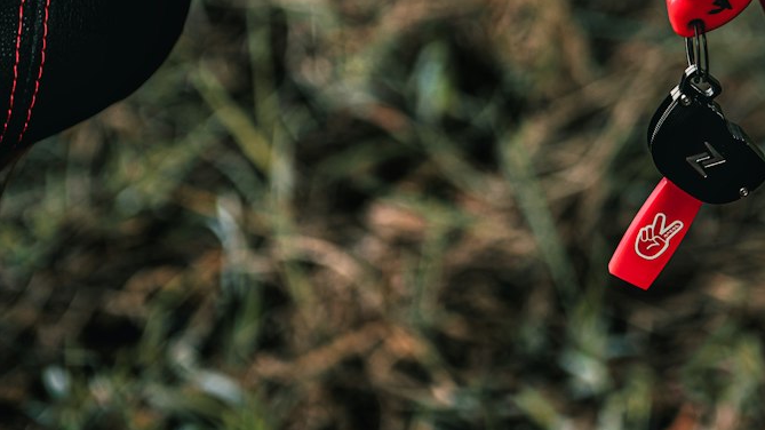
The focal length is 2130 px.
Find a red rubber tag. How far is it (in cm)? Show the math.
Location: (653, 236)
Edge pixels: (626, 280), (683, 191)
Size in the image = √((683 − 626)² + (280 − 191)²) = 106 px
Physical size ≈ 4.5 cm
Distance from the camera = focal length × physical size ÷ size in the image = 2130 × 4.5 ÷ 106 = 90.4 cm
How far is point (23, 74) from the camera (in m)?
0.956
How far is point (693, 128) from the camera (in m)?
0.881
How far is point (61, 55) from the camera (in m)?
0.960
